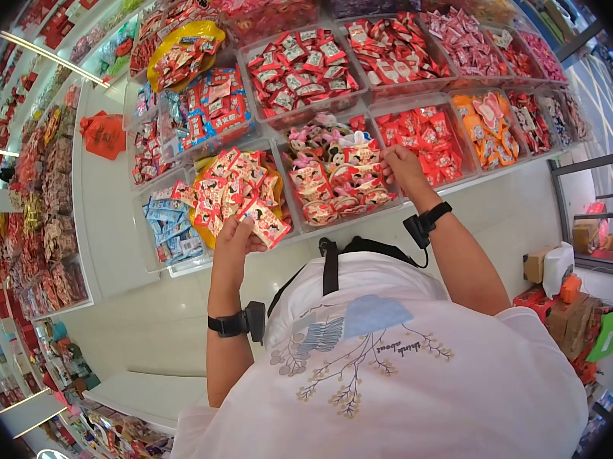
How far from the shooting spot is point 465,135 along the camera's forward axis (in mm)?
486

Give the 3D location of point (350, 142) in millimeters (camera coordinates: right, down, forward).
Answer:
(105, -209, 533)

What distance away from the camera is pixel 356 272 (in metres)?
0.38

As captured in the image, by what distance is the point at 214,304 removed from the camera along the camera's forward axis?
0.35 metres

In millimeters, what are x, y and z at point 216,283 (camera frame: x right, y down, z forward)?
(-147, 89, 359)

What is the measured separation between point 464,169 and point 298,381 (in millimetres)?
678

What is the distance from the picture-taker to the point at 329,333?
22.6cm

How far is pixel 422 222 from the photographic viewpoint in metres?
0.41

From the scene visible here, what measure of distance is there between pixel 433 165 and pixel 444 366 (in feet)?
1.91

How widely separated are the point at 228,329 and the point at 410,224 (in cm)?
39.3

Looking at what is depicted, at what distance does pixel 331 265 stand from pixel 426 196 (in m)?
0.22

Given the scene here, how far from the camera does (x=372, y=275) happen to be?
367mm

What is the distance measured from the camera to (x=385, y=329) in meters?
0.20

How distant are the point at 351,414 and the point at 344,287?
0.23 metres

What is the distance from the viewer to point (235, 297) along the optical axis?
37.8 centimetres

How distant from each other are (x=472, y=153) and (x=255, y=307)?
63.2 centimetres

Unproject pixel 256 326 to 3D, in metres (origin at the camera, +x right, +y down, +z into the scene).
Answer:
(-0.086, 0.168, 0.377)

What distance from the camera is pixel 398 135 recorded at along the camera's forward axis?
56.2cm
